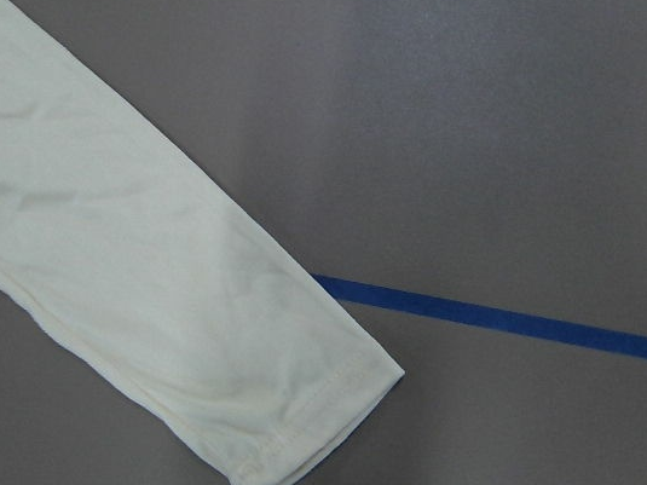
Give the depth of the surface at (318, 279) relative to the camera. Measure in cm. approx. 28.2 centimetres
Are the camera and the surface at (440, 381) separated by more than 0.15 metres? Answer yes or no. yes
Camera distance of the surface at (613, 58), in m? approx. 0.274 metres
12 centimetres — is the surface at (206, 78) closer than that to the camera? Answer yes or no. no
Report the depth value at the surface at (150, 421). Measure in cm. approx. 28.7 centimetres
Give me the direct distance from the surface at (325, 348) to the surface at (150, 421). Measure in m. approx. 0.100 metres
